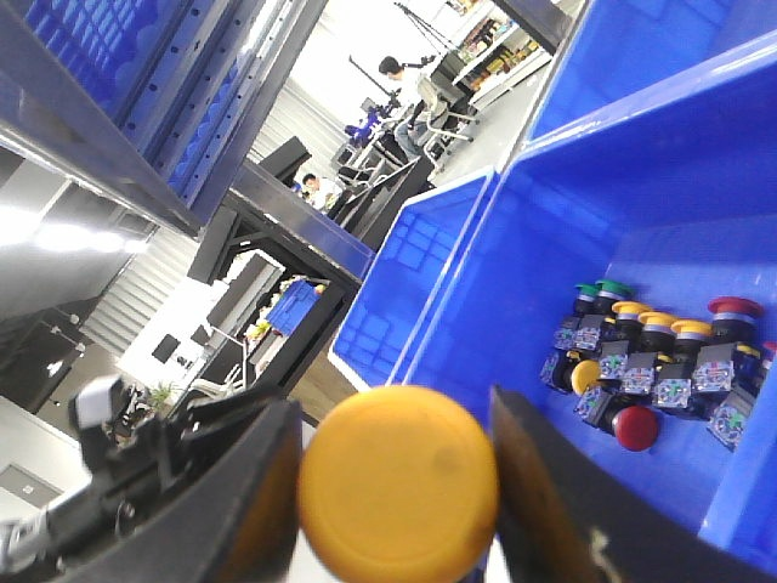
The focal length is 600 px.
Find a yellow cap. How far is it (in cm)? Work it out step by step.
Location: (400, 496)
Edge pixels: (298, 484), (498, 484)
Span in the image = 498 - 298 = 200 px
Real span ≈ 3.6 cm
Depth = focal length · real span / span in the image = 600 · 3.6 / 200 = 10.8 cm
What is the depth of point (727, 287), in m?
0.514
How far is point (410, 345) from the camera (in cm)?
68.9
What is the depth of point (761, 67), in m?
0.352
